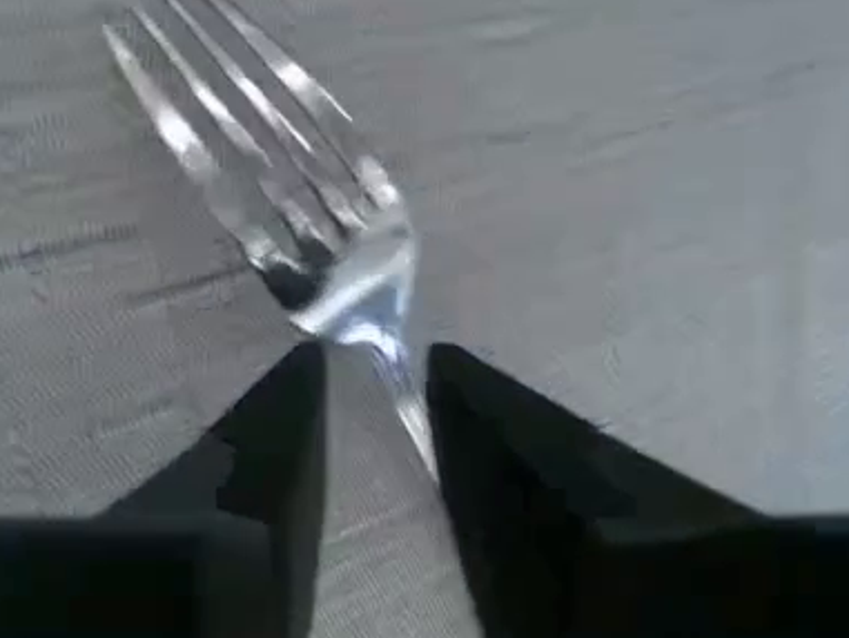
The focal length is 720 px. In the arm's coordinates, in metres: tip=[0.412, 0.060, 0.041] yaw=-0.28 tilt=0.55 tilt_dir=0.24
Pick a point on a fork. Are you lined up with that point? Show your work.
Fork: at (333, 248)
Going straight down, the gripper lands at: (279, 334)
Gap right in the picture: about 0.012 m
Gap up in the picture: about 0.017 m
Picture right, in the arm's axes = (cos(yaw), sin(yaw)) = (cos(-0.28), sin(-0.28)) = (0.961, -0.276)
Picture up, in the arm's axes = (-sin(yaw), cos(yaw)) = (0.276, 0.961)
Move = gap right * picture right + gap up * picture up = 0.012 * (0.961, -0.276) + 0.017 * (0.276, 0.961) = (0.016, 0.013) m
Goal = tip + move = (0.412, 0.060) + (0.016, 0.013) = (0.428, 0.073) m
Length of the move = sqrt(0.016^2 + 0.013^2) = 0.021 m
Lined up (within 0.02 m)? 0.021 >= 0.02, so no
